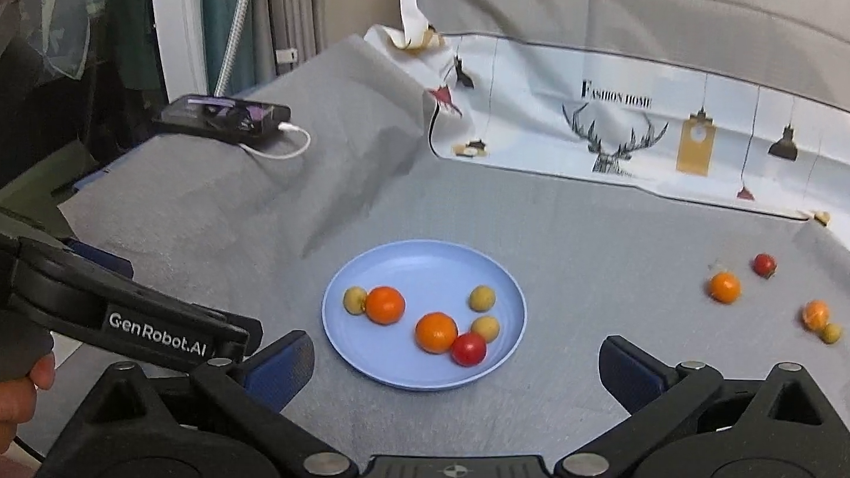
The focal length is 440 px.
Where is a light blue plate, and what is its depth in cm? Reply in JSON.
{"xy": [436, 275], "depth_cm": 48.0}
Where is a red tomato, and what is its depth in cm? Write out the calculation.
Position in the image: (469, 349)
Edge pixels: (450, 349), (486, 349)
Size in pixels = 486 − 450 = 36 px
Real size ≈ 3.2 cm
Distance = focal length × real size / size in pixels = 440 × 3.2 / 36 = 39.1 cm
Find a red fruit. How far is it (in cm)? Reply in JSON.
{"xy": [763, 264], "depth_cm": 49.0}
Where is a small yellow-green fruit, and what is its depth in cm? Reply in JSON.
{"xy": [355, 299], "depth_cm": 42.2}
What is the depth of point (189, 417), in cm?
7.6
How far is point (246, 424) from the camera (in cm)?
6.5
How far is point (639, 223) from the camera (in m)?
0.585
